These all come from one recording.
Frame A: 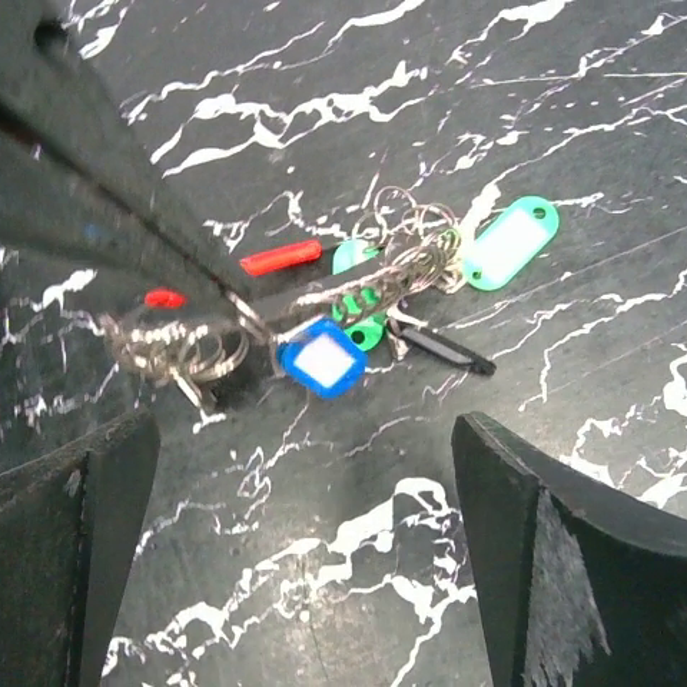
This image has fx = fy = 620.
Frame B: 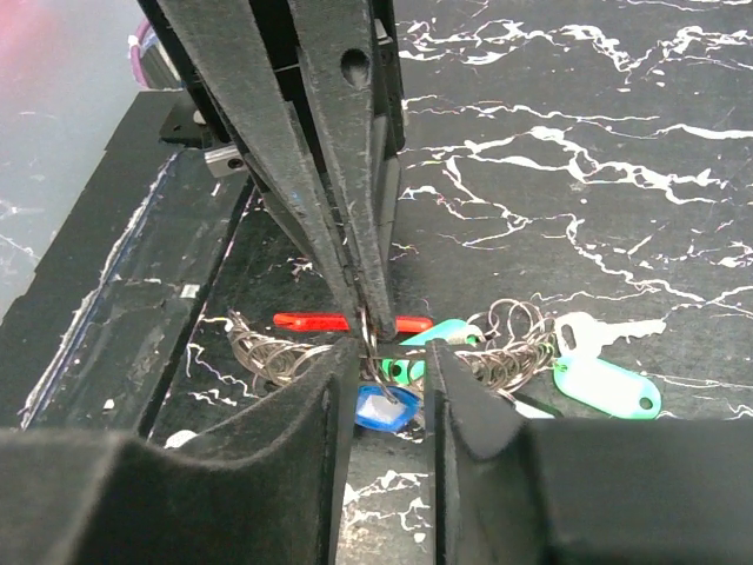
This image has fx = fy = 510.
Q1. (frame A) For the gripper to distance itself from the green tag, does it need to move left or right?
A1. Left.

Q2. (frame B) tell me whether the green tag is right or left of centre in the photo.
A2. Right.

